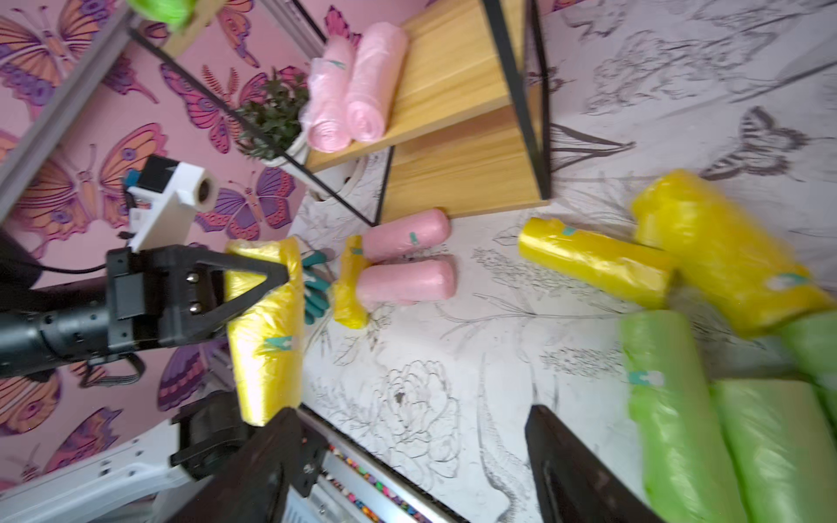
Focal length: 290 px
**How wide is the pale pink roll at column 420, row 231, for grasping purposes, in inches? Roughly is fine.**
2 in.

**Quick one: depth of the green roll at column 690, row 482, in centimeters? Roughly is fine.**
21 cm.

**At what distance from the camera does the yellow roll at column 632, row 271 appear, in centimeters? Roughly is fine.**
26 cm.

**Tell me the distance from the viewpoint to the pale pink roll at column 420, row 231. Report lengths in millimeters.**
430 mm.

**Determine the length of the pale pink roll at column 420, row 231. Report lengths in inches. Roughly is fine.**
6 in.

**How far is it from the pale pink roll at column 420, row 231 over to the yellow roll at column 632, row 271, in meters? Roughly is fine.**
0.25 m.

